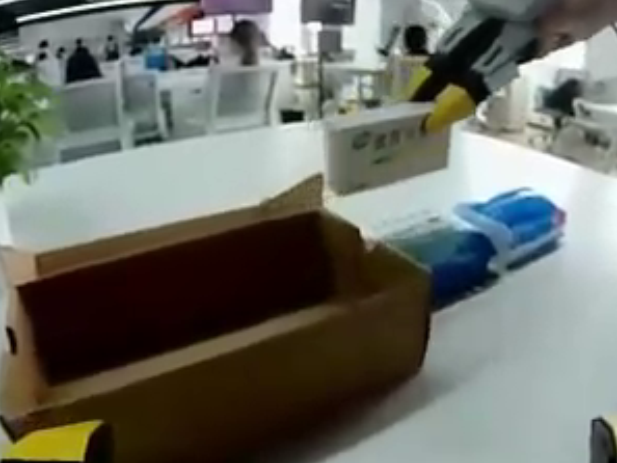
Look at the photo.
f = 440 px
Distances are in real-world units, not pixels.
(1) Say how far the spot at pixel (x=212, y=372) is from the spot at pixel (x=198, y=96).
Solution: 237.8 centimeters.
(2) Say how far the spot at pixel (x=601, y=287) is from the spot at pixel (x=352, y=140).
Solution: 33.3 centimeters.
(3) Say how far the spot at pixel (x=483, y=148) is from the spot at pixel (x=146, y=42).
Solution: 646.2 centimeters.
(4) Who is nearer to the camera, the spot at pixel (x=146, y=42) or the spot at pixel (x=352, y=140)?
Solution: The spot at pixel (x=352, y=140).
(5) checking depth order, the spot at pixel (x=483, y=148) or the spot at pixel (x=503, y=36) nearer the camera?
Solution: The spot at pixel (x=503, y=36).
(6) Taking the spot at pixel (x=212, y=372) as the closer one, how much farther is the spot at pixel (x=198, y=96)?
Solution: 214.6 centimeters.
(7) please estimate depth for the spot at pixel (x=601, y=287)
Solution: 41.4 centimeters.
